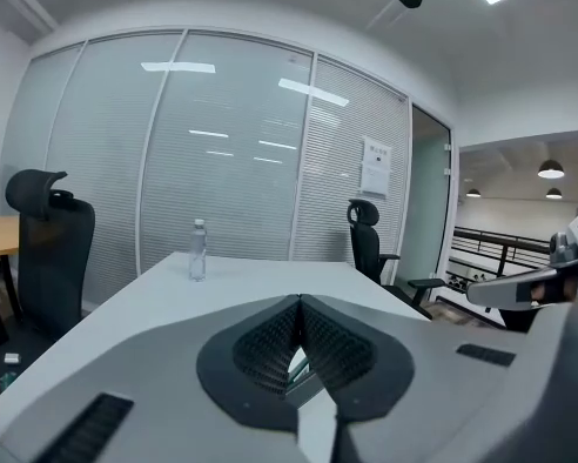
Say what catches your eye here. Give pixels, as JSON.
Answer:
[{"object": "clear water bottle", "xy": [197, 250]}]

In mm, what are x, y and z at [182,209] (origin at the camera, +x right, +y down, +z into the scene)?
(-712, -133, 1087)

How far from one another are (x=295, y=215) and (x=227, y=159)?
612mm

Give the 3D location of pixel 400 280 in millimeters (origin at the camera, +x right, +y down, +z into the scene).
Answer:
(1529, 709, 2200)

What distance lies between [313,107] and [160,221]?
4.543ft

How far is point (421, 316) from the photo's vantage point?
0.51 m

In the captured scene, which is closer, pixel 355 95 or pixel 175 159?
pixel 175 159

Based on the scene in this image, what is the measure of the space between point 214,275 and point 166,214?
68.9cm

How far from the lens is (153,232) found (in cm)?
106.4

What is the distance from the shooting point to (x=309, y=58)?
1.06 metres

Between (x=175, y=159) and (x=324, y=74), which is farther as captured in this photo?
(x=324, y=74)

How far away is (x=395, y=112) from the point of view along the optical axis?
133.2 centimetres

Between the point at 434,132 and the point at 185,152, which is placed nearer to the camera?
the point at 185,152

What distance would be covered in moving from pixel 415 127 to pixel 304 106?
4.656 feet

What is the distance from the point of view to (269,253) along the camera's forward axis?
4.195 ft

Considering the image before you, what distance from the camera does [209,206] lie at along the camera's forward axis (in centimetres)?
112.6

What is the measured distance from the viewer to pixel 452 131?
5.171 feet

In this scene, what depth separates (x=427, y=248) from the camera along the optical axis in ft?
6.50
